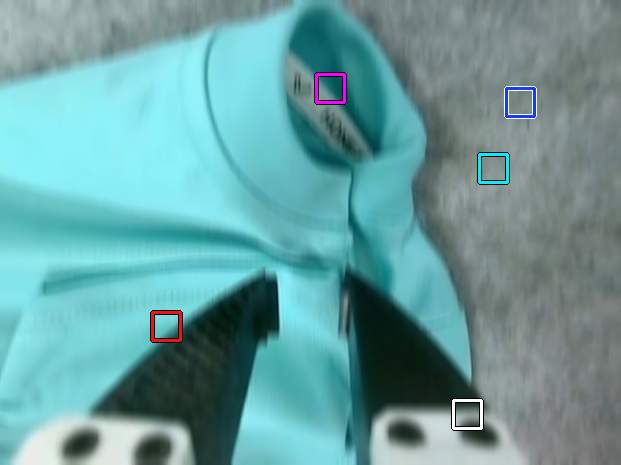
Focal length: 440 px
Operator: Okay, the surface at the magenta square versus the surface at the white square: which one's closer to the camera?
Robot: the surface at the white square
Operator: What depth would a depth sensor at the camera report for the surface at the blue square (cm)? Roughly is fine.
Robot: 13cm
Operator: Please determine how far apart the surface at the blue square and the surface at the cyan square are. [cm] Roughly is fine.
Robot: 2cm
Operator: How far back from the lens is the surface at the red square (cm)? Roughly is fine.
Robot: 14cm
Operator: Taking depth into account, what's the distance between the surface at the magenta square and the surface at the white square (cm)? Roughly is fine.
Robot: 9cm
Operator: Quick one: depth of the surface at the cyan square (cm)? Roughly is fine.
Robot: 13cm
